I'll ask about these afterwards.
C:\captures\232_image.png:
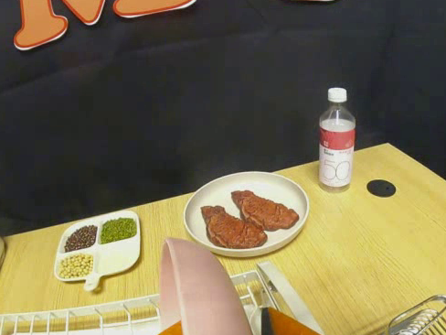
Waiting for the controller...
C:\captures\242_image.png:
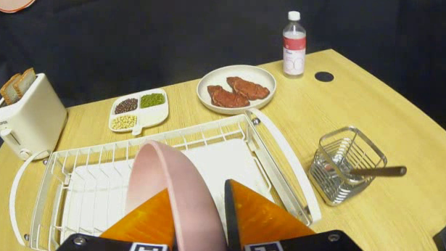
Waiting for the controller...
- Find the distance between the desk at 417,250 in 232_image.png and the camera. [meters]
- From the look of it, the desk at 417,250 in 232_image.png is 0.325 m from the camera.
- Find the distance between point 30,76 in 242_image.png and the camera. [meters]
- Point 30,76 in 242_image.png appears at a camera distance of 0.433 m.
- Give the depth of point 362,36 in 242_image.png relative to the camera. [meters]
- Point 362,36 in 242_image.png is at a depth of 0.721 m.
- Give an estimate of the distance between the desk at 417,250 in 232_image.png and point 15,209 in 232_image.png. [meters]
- The 3D distance between the desk at 417,250 in 232_image.png and point 15,209 in 232_image.png comes to 0.823 m.
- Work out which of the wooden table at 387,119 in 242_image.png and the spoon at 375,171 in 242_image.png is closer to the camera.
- Between the spoon at 375,171 in 242_image.png and the wooden table at 387,119 in 242_image.png, the nearer to the camera turns out to be the spoon.
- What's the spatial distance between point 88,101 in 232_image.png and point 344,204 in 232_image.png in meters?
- Measured point to point, point 88,101 in 232_image.png and point 344,204 in 232_image.png are 0.508 m apart.
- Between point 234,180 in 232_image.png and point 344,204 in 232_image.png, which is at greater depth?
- Between point 234,180 in 232_image.png and point 344,204 in 232_image.png, the object deeper in the scene is point 234,180 in 232_image.png.
